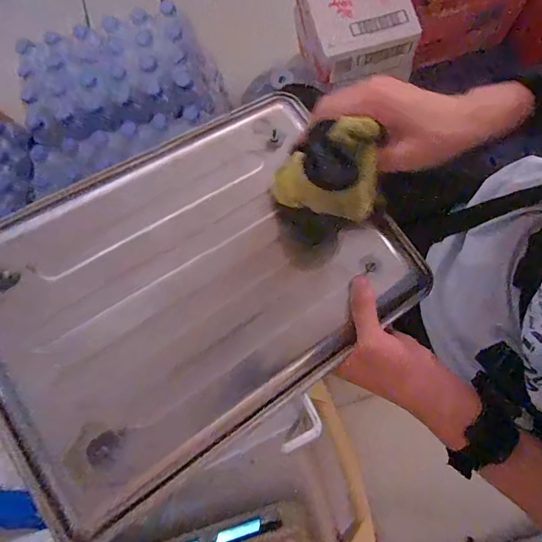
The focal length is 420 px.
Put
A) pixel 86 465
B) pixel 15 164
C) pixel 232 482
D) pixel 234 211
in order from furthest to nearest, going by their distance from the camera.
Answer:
pixel 15 164 → pixel 232 482 → pixel 234 211 → pixel 86 465

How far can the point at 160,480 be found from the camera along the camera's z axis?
1.053ft

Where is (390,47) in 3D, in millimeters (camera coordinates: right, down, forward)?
(315, -580, 1025)

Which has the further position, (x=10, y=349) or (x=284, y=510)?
(x=284, y=510)

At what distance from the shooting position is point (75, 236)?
0.359 metres

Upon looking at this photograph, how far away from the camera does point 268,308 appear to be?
1.161 feet

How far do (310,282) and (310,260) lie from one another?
0.020 meters

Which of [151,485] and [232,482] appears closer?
[151,485]

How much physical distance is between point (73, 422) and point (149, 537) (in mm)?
349

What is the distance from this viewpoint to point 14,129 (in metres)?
0.878

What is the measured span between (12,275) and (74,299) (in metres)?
0.050

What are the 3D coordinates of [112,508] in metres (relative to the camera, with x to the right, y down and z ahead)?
(-0.102, 0.156, 0.309)

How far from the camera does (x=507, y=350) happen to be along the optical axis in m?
0.343

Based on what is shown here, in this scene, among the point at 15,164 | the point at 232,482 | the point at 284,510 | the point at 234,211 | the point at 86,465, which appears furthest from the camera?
the point at 15,164

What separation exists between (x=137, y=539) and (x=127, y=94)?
76.1 cm

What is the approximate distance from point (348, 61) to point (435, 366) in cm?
93.2

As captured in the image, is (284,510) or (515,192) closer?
(515,192)

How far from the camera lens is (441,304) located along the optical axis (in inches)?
19.80

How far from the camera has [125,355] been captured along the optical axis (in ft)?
1.064

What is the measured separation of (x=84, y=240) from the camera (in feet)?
1.176

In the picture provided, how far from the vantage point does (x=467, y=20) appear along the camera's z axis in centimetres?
118.6

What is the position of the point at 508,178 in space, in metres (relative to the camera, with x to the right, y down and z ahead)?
(0.280, -0.109, 0.457)

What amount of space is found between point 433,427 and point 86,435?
0.832 feet
